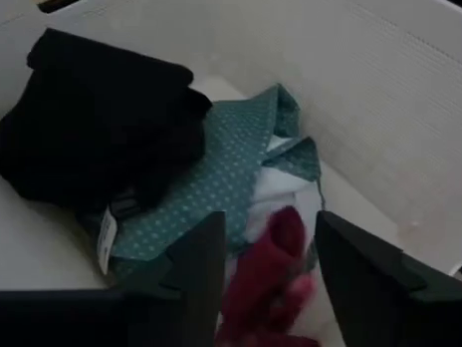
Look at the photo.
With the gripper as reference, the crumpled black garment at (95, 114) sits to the left.
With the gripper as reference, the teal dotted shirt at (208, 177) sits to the left.
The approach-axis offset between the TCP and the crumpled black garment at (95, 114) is 12cm.
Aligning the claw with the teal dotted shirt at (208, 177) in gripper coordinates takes 4cm left and 4cm down.
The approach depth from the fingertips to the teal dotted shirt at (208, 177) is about 14cm.
